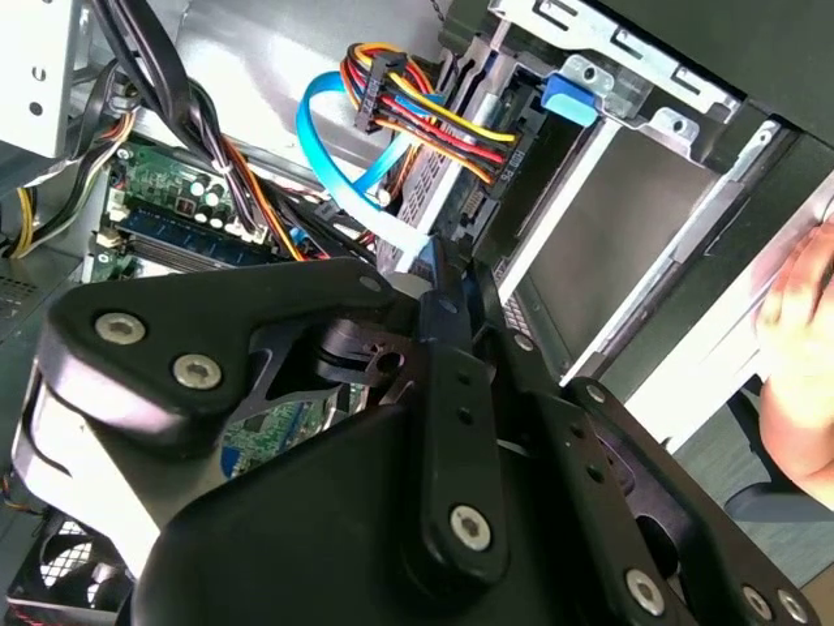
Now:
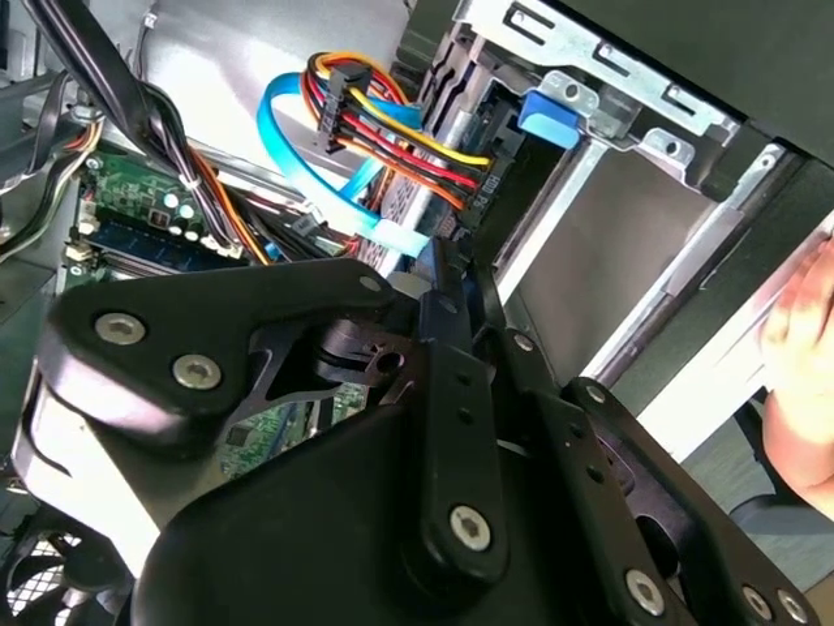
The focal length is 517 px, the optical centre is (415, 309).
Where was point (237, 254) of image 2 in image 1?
[261, 240]
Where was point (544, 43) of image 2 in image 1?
[567, 29]
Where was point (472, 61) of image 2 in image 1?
[493, 51]
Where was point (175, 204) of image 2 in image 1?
[200, 192]
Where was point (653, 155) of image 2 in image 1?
[661, 133]
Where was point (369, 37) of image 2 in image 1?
[388, 33]
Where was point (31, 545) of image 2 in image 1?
[58, 525]
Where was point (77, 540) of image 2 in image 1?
hidden
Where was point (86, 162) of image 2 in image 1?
[117, 152]
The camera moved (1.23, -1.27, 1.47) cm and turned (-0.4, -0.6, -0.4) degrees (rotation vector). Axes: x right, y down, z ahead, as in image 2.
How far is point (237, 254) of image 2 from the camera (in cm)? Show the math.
Match in image 1: (261, 240)
Lens distortion: small
Corrected for the turn = (261, 240) rotated by (0.4, 0.6, 0.4) degrees = (267, 235)
Shift in x = 267 - 237 = 30 px
Pixels from centre = 267 - 415 = -148 px
Depth = (focal length · move right - pixels from centre · move ahead) / shift = (517 · 1.23 - (-148) · 1.47) / 30 = (635.91 - (-217.56)) / 30 = 853.47 / 30 = 28.4 cm
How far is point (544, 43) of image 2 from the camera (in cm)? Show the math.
Match in image 1: (567, 29)
Lens distortion: small
Corrected for the turn = (567, 29) rotated by (0.4, 0.6, 0.4) degrees = (575, 25)
Shift in x = 575 - 544 = 31 px
Pixels from centre = 575 - 415 = 160 px
Depth = (focal length · move right - pixels from centre · move ahead) / shift = (517 · 1.23 - 160 · 1.47) / 31 = (635.91 - 235.2) / 31 = 400.71 / 31 = 12.9 cm
